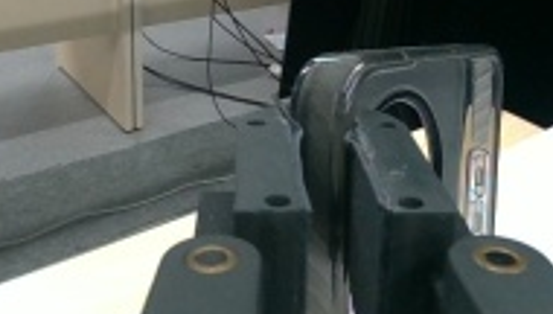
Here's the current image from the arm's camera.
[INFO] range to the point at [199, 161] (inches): 70
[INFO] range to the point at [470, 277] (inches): 3
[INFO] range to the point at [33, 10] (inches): 60
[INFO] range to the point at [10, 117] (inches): 75
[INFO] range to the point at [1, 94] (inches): 80
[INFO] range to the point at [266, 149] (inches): 4
